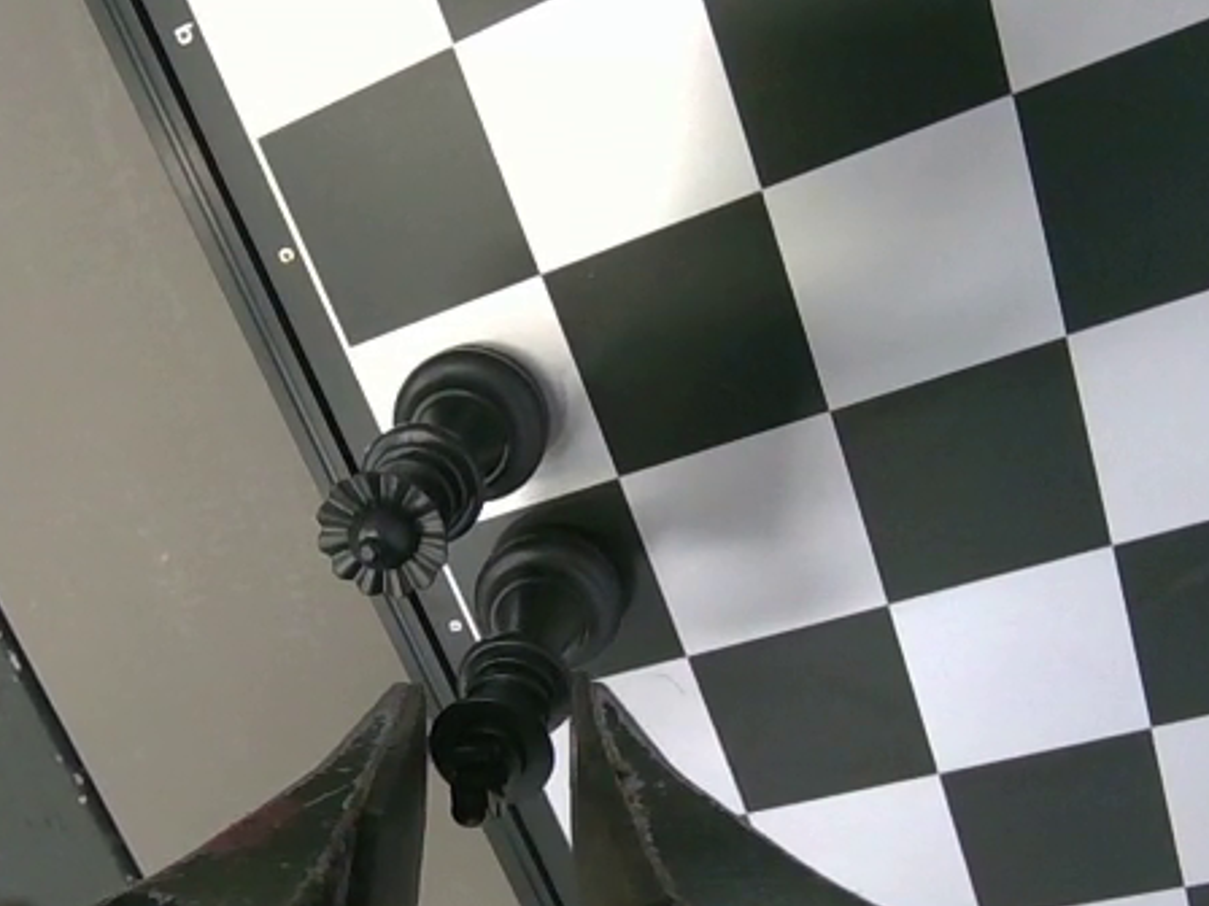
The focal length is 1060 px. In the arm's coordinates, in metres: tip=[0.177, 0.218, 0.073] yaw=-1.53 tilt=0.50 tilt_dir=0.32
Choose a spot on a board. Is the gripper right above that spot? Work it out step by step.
Board: at (932, 421)
Spot straight below the gripper: (499, 705)
Gap right in the picture ≈ 0.061 m
Gap up in the picture ≈ 0.034 m
Picture right, in the arm's axes = (cos(yaw), sin(yaw)) = (cos(-1.53), sin(-1.53)) = (0.041, -0.999)
Picture up, in the arm's axes = (-sin(yaw), cos(yaw)) = (0.999, 0.041)
Move = gap right × picture right + gap up × picture up = 0.061 × (0.041, -0.999) + 0.034 × (0.999, 0.041) = (0.036, -0.060) m
Goal = tip + move = (0.177, 0.218) + (0.036, -0.060) = (0.213, 0.158) m
Length of the move = √(0.036² + (-0.060)²) = 0.070 m
Lined up (within 0.02 m)? 0.070 ≥ 0.02, so no
